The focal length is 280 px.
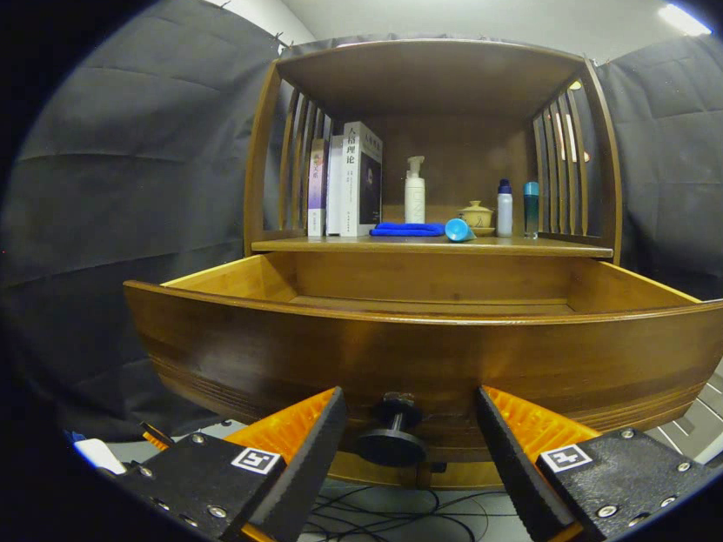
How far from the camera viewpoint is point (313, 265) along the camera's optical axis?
51.6 centimetres

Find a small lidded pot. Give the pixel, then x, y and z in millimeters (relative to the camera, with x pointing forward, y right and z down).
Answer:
(476,215), at (548, 235, -134)

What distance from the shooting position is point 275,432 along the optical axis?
9.8cm

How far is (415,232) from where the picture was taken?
1.795ft

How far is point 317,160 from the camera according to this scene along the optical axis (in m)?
0.580

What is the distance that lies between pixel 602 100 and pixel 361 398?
51.9cm

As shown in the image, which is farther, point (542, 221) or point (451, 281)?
point (542, 221)

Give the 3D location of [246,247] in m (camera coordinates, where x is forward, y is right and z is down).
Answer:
(0.427, -0.184, -0.042)

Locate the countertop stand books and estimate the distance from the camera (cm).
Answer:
(346, 180), 55.0 cm

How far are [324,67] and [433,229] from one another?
438mm

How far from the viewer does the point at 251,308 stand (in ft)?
0.522

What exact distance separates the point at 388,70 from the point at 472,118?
0.317 meters

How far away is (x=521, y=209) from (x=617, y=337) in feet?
2.043

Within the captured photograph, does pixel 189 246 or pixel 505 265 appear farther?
pixel 189 246

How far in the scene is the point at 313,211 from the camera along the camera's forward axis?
602 mm

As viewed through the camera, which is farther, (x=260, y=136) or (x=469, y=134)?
(x=469, y=134)

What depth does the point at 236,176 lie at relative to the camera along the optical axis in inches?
40.42

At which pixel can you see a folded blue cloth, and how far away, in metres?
(407, 229), 0.560 metres

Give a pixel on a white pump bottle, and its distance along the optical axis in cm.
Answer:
(414, 190), 59.3 cm

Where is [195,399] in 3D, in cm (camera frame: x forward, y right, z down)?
(20.5, -16.1, 13.3)

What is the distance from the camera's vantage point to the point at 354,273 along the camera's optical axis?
0.498m
